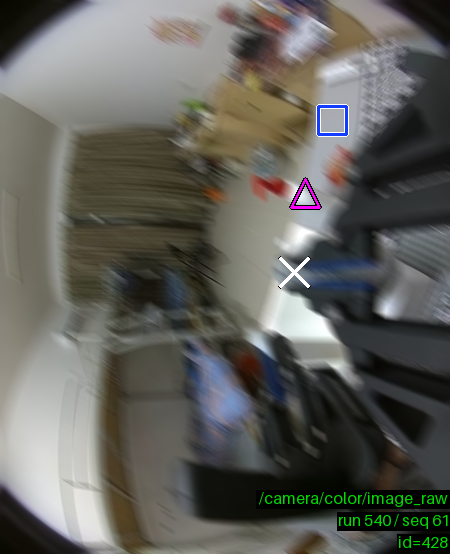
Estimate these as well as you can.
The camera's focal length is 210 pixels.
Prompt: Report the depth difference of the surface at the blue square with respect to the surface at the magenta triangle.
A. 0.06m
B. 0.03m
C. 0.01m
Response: A

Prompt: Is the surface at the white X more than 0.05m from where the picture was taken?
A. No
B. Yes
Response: B

